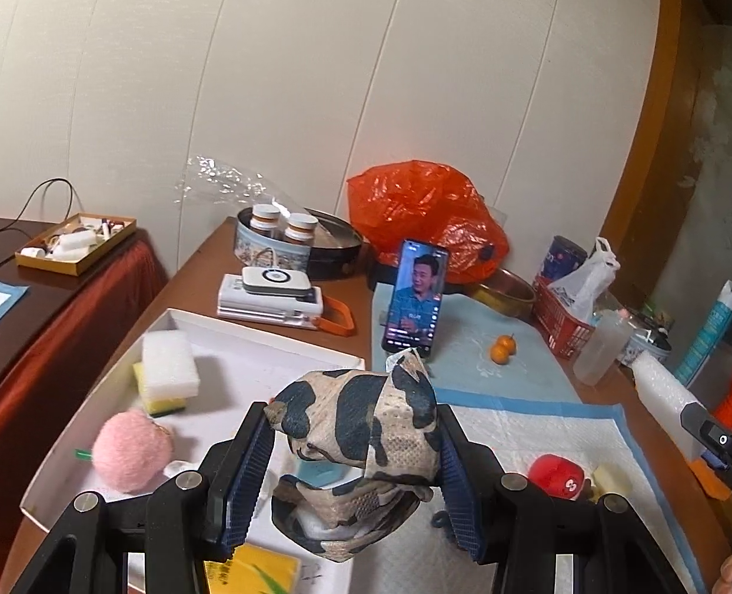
Is the gap between the camera and the pink plush ball at (x=130, y=452) smaller than 0.51m?
Answer:
yes
i need the depth for the white tray at (x=259, y=342)
I need it in m. Number only.
Answer:
0.418
How far away from the viewer does the yellow sponge at (x=162, y=403) sit? I need it in m. Number only.
Answer:
0.294
The yellow tissue pack at (x=259, y=583) and the phone at (x=415, y=300): which is further from the camera?
Answer:
phone
Range to the orange plastic bag at (x=425, y=213)? I need it in m. Number only.
Answer:
0.648
How far away does the red soft toy at (x=557, y=474) sit from the point where this was shot? I need it in m. Number only.
Answer:
0.311
